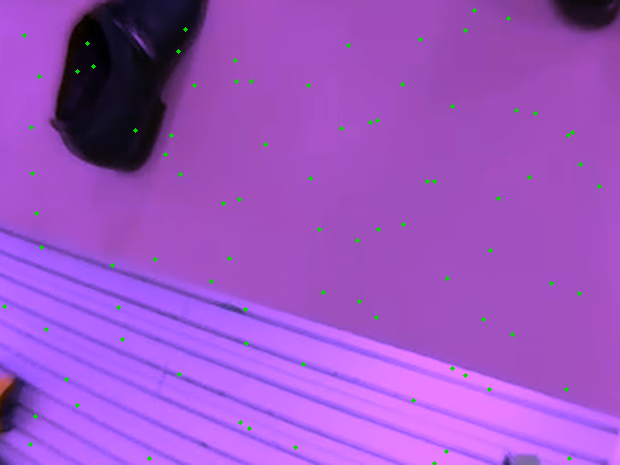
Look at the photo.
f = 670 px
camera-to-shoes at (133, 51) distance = 56.9 centimeters.
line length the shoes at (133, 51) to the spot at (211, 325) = 30.8 centimeters.
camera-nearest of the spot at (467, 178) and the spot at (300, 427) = The spot at (467, 178).
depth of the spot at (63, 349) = 80.0 centimeters.
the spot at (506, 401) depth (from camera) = 58.1 centimeters.
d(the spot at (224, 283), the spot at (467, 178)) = 22.1 centimeters.
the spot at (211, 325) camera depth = 72.1 centimeters.
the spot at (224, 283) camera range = 56.7 centimeters.
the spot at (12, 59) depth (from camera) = 75.2 centimeters.
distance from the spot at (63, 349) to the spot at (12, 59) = 36.8 centimeters.
